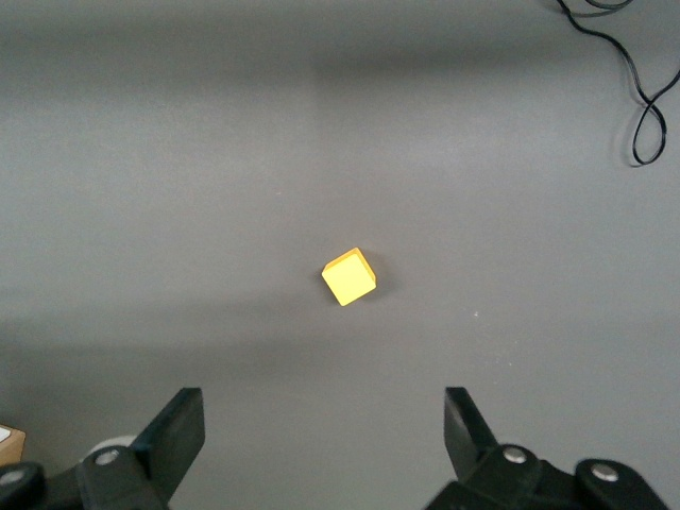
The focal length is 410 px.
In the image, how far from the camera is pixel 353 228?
548 millimetres

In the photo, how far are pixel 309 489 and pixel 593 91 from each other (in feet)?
2.213

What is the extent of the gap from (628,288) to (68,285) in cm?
77.6

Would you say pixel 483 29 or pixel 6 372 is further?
pixel 6 372

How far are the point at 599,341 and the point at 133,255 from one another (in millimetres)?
655

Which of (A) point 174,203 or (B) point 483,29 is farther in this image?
(A) point 174,203

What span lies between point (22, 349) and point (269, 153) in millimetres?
477

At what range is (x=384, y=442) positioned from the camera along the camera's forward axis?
0.602m

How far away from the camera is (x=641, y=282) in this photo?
1.762 feet

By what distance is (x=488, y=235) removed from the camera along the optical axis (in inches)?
21.20

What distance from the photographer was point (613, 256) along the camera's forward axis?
0.533 m

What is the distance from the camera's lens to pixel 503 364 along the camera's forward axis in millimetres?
570

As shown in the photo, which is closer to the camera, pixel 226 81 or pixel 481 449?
pixel 481 449

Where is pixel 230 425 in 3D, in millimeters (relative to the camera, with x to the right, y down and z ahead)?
(-169, 253, 613)

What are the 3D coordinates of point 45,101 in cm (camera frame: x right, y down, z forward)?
(-39.7, -20.7, 54.3)

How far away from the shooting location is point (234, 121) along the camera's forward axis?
0.533 metres

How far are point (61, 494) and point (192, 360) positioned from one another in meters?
0.527

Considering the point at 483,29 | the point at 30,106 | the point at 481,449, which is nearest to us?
the point at 481,449

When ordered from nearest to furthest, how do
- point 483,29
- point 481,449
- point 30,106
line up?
point 481,449 < point 483,29 < point 30,106

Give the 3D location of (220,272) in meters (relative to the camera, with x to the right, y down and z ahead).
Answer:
(-0.170, 0.022, 0.570)

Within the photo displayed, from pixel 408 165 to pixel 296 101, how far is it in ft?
0.538

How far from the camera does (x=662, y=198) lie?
51.7 cm

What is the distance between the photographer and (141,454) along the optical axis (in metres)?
0.115
